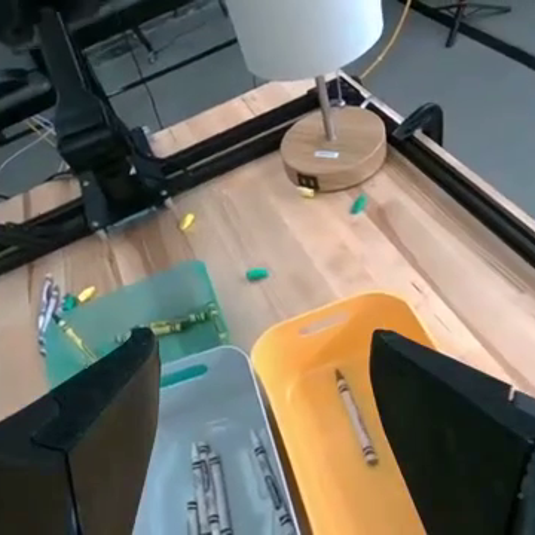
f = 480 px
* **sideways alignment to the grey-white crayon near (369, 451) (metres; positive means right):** +0.109
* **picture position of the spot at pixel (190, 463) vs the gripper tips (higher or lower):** lower
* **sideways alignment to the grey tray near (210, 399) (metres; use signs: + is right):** -0.028
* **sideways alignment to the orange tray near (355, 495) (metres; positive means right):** +0.094
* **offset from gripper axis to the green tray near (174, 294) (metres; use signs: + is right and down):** [-0.071, +0.165]
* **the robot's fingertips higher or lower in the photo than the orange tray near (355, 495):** higher
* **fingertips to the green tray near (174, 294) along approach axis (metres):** 0.403
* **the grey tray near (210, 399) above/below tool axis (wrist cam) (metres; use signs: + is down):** +0.228
